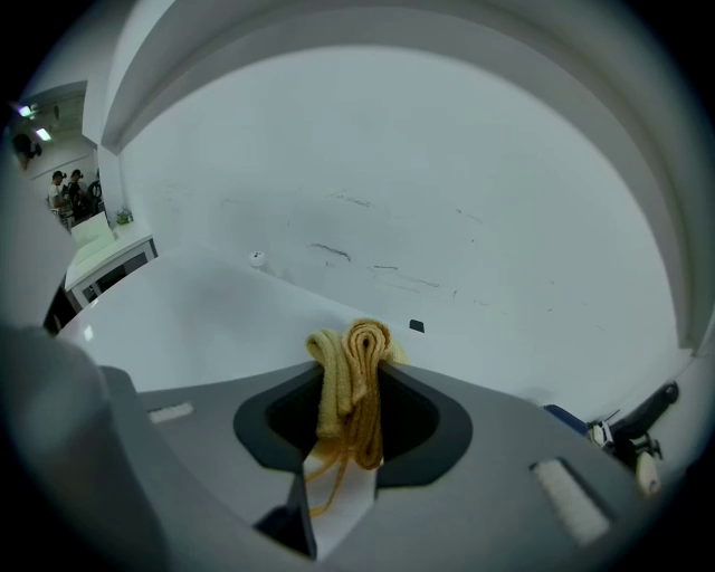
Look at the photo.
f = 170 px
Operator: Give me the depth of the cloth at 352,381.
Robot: around 3.4 inches
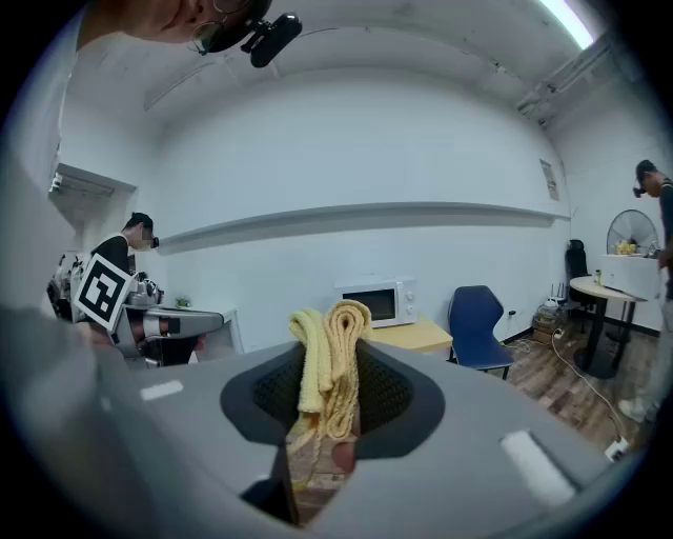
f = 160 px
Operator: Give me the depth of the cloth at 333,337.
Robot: around 3.7 inches
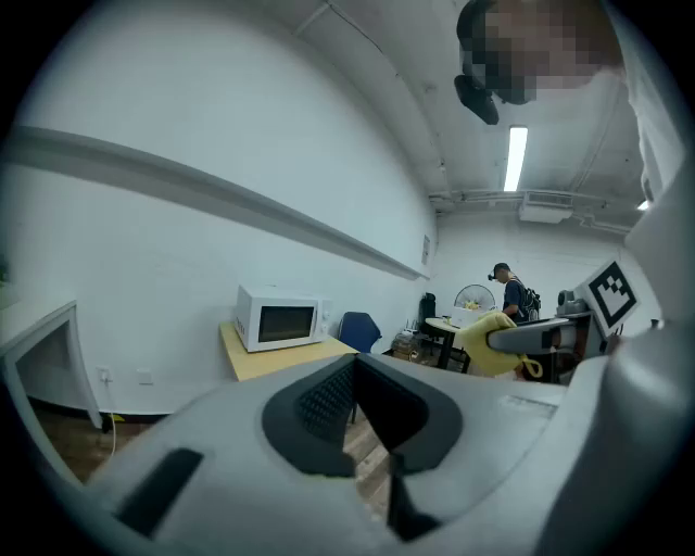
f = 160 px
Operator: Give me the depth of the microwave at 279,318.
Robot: around 27.6 inches
